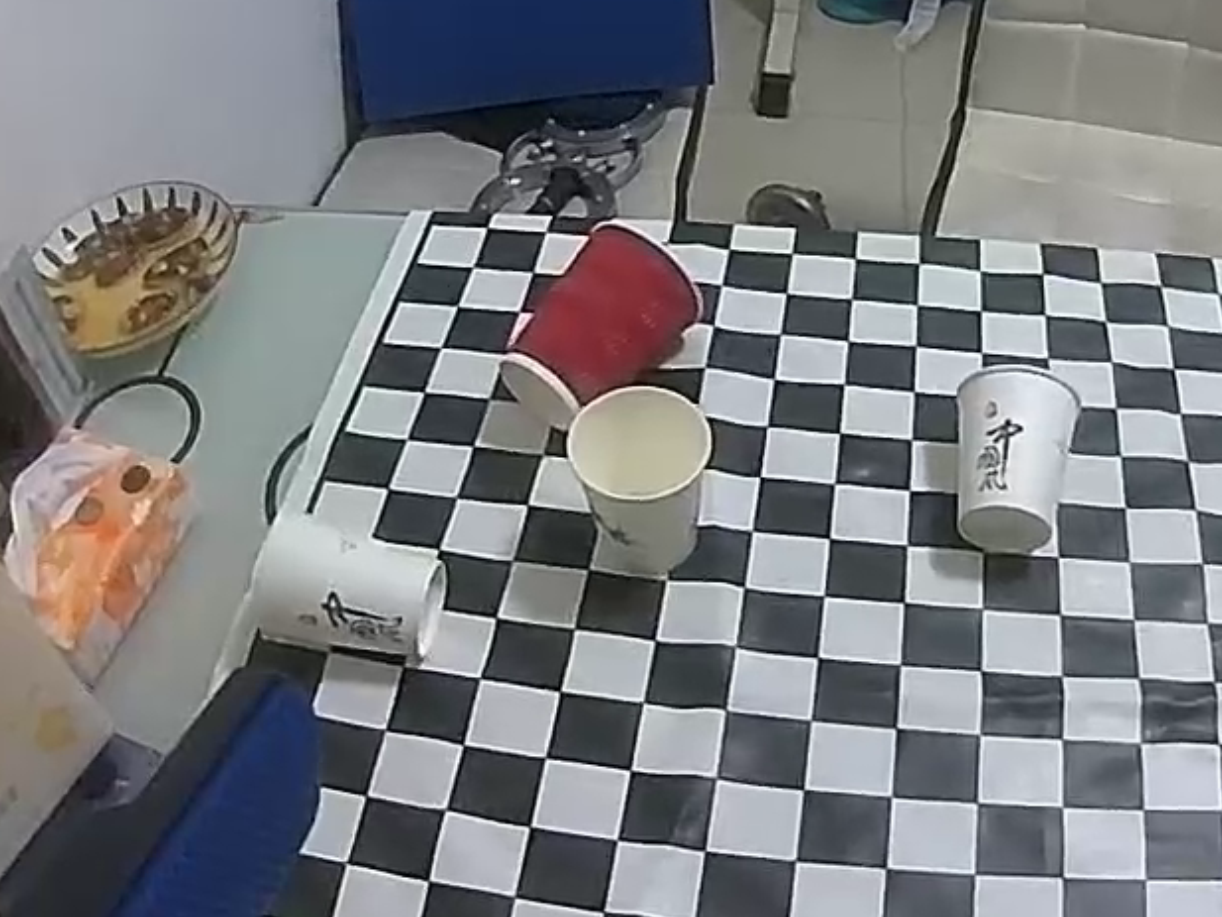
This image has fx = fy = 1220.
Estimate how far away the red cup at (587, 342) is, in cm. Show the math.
Real span ≈ 12.7 cm
Opposite edges: (529, 409), (668, 251)
Span in the image = √((668 - 529)² + (409 - 251)²) = 210 px
Depth = focal length · real span / span in the image = 1220 · 12.7 / 210 = 73.8 cm
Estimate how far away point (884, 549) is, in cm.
68.1
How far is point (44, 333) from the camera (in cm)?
69.3
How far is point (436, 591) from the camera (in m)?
0.645
